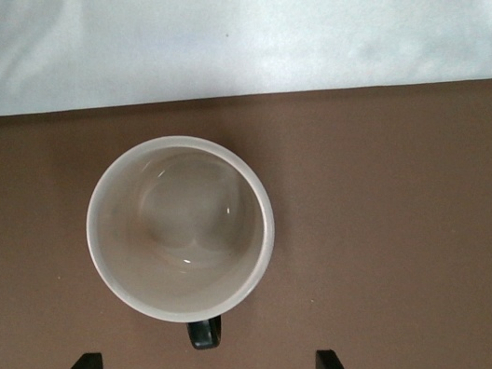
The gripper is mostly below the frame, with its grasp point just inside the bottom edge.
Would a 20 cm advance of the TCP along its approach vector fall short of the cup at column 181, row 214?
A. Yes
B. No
B
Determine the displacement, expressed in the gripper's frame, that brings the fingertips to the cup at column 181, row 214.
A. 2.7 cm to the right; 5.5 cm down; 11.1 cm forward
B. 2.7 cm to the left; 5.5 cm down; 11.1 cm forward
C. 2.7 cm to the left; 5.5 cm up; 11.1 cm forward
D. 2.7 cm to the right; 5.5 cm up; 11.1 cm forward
C
